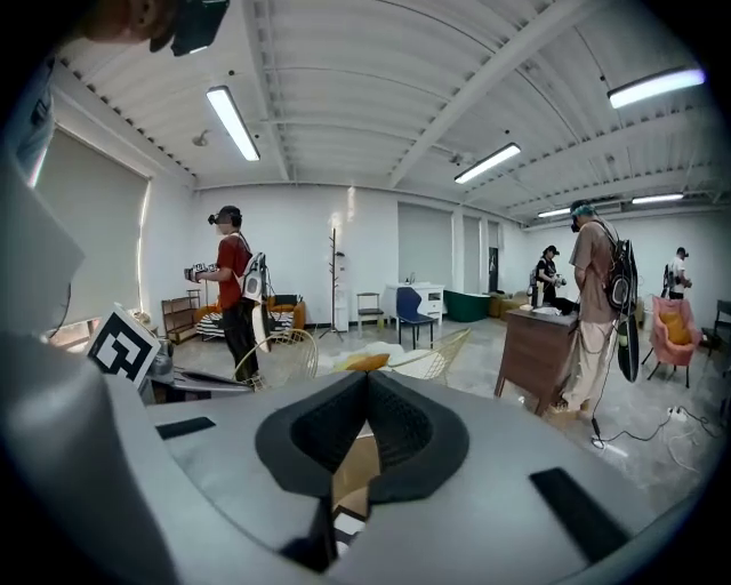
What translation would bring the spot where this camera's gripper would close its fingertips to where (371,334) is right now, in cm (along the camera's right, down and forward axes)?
(7.4, 76.7, 271.7)

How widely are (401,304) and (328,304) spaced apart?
1403 mm

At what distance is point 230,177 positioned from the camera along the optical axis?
7.830 ft

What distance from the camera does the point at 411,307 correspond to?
2.445m

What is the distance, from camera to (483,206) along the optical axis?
3.576 m

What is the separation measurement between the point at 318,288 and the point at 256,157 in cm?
224.6

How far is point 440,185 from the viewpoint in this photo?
125.20 inches

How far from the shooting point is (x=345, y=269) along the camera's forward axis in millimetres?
3052

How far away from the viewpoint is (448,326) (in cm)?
307.2

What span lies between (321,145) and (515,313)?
3.024m

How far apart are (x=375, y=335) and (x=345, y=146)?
2972mm

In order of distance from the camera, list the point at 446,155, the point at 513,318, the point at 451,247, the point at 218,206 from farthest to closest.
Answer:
the point at 451,247, the point at 218,206, the point at 446,155, the point at 513,318

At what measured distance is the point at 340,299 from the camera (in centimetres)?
294.0

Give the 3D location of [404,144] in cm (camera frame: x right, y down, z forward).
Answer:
(53.4, -202.5, 205.1)

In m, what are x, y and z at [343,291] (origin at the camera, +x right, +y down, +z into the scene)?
(-0.423, 0.115, 2.948)

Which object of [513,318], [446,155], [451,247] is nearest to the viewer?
[513,318]

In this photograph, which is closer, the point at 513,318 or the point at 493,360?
the point at 513,318

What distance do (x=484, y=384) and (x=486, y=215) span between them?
14.079 ft

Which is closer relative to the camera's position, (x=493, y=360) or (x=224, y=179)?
(x=493, y=360)

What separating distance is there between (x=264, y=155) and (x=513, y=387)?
428.4cm

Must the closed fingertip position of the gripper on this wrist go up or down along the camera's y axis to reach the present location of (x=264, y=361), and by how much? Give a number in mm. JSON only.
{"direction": "down", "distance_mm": 853}

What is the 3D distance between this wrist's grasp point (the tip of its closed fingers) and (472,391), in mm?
1705

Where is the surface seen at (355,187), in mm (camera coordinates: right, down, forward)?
(-234, -1904, 3114)

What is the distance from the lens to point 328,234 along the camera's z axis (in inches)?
120.02

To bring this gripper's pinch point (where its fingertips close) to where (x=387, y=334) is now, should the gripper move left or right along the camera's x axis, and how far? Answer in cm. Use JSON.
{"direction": "right", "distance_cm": 34.2}

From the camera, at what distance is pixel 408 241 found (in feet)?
11.426

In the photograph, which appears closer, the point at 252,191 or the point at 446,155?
the point at 446,155
